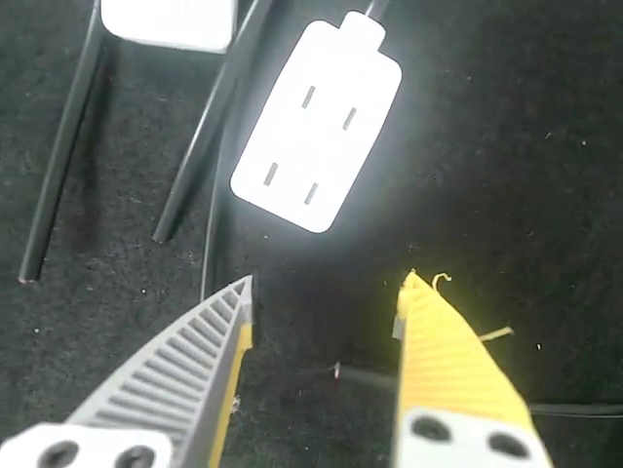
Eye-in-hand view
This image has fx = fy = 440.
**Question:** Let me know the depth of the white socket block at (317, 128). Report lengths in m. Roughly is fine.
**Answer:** 0.11 meters

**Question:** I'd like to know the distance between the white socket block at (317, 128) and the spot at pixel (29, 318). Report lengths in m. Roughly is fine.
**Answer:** 0.11 meters

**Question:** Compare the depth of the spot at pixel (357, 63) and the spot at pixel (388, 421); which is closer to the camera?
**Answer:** the spot at pixel (357, 63)

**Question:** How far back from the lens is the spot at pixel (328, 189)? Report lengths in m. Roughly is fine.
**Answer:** 0.12 meters

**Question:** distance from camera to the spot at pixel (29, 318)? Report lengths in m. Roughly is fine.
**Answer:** 0.14 meters

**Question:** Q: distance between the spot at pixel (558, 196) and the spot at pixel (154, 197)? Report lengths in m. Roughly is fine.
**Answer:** 0.13 meters

